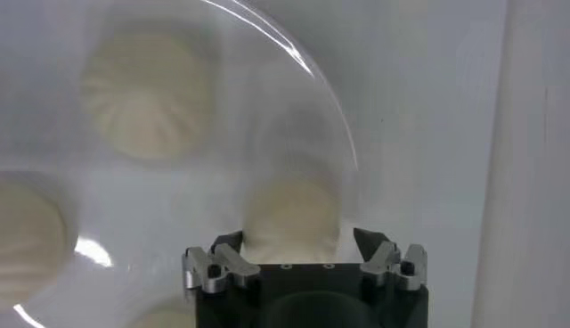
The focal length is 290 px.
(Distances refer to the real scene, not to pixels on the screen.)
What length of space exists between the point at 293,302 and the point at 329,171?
130 millimetres

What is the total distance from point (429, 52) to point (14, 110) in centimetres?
32.7

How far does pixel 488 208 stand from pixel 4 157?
1.393ft

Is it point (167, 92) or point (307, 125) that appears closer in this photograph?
point (167, 92)

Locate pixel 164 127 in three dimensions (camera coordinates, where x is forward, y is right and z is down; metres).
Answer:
(0.202, -0.085, -0.029)

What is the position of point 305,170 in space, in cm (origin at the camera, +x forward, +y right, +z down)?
(23.9, 1.5, 0.1)

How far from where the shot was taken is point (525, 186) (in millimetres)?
302

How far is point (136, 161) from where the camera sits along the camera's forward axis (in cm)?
20.5

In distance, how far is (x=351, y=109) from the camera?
258mm

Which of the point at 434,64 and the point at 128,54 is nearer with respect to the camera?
the point at 128,54

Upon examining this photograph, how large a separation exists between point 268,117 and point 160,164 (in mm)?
86

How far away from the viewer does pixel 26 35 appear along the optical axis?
0.167 meters

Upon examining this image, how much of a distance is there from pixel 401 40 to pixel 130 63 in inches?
8.94

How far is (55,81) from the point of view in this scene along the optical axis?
0.587 feet

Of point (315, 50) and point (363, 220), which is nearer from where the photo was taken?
point (315, 50)

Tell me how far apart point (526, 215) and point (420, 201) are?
117 millimetres

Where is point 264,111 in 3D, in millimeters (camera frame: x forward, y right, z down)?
(225, -18, -44)

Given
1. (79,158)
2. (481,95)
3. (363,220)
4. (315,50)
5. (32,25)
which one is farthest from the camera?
(481,95)

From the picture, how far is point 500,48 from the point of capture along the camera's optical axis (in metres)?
0.307

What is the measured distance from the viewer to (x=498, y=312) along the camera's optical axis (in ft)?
1.057

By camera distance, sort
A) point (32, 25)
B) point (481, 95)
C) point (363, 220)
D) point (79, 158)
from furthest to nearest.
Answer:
point (481, 95), point (363, 220), point (79, 158), point (32, 25)

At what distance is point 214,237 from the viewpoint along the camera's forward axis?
0.815 feet

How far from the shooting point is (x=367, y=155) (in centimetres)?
26.8
